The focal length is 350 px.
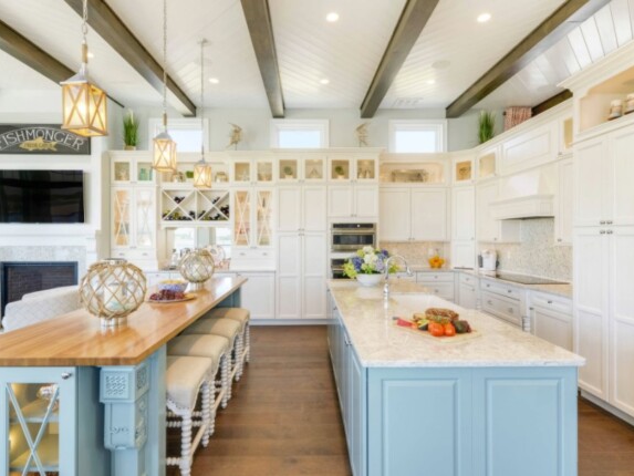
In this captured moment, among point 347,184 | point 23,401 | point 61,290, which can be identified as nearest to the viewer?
point 23,401

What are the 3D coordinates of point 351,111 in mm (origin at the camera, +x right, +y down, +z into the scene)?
(560, -2111, 5917)

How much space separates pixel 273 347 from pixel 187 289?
1.68 metres

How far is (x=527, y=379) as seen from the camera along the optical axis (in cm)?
156

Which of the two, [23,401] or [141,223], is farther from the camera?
[141,223]

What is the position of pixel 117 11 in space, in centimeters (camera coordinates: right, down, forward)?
(-185, -210, 322)

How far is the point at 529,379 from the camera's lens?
1559 mm

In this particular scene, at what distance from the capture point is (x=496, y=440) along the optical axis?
1.55 m

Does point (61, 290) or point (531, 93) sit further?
point (531, 93)

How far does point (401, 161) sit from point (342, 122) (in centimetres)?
117

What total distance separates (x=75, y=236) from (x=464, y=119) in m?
6.41

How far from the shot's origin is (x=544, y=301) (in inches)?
139

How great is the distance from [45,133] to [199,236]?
105 inches

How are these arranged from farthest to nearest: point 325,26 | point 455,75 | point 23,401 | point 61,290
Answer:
1. point 455,75
2. point 325,26
3. point 61,290
4. point 23,401

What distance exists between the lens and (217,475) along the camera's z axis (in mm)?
2051

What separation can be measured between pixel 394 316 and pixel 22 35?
15.3 feet

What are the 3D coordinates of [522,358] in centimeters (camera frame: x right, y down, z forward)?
(88, 51, 155)

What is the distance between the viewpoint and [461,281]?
17.6 ft

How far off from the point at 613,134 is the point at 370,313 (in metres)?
2.30

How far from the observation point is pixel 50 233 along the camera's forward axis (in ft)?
16.9

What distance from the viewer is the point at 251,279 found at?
5483mm

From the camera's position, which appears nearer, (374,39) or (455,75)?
(374,39)

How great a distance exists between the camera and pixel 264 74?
418 cm
